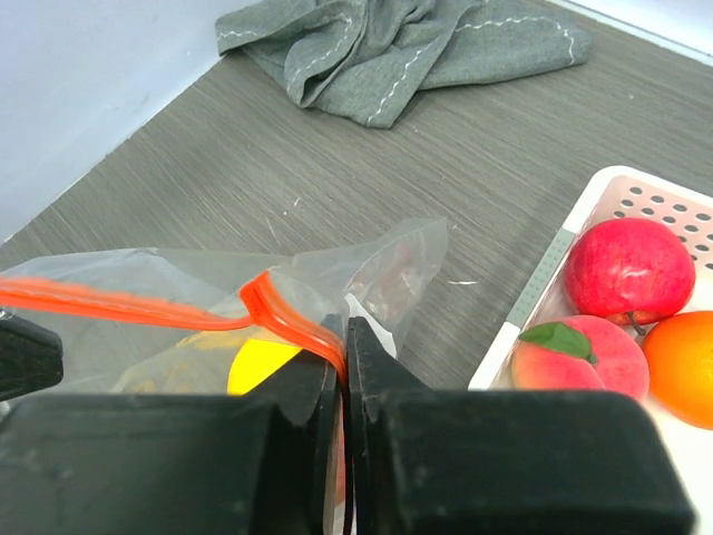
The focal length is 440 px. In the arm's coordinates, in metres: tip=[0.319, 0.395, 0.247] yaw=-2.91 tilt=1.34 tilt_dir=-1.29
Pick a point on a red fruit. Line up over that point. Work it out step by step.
Red fruit: at (630, 272)
Where the gripper would land: (399, 419)
Offset right in the image ≈ 0.162 m
Offset up in the image ≈ 0.078 m
Image right, in the arm's axes = (cos(yaw), sin(yaw)) = (cos(-2.91), sin(-2.91)) = (-0.973, -0.230)
Image up, in the arm's axes = (-sin(yaw), cos(yaw)) = (0.230, -0.973)
Move = offset right × image right + offset up × image up = 0.162 × (-0.973, -0.230) + 0.078 × (0.230, -0.973) = (-0.140, -0.113) m
New position = tip + move = (0.319, 0.395) + (-0.140, -0.113) = (0.179, 0.282) m
Length of the move = √((-0.140)² + (-0.113)²) = 0.180 m
Lined up to begin with (within 0.02 m)? 0.180 ≥ 0.02, so no
